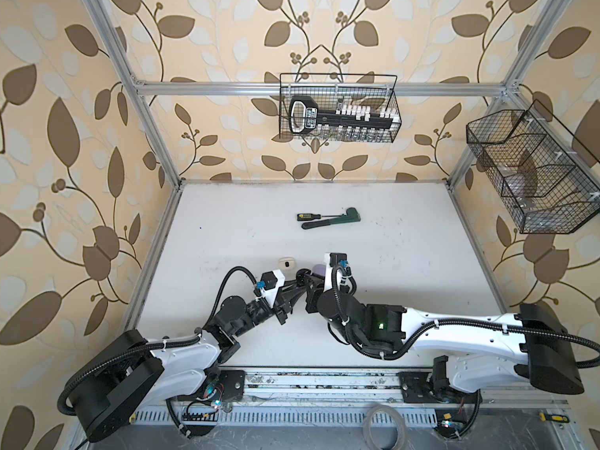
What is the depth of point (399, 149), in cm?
113.8
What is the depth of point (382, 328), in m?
0.532
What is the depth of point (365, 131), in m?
0.886
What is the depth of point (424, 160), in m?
1.177
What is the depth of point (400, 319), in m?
0.526
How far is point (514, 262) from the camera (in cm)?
92.7
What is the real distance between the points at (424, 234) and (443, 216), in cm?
12.4
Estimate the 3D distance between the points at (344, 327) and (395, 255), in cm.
53.8
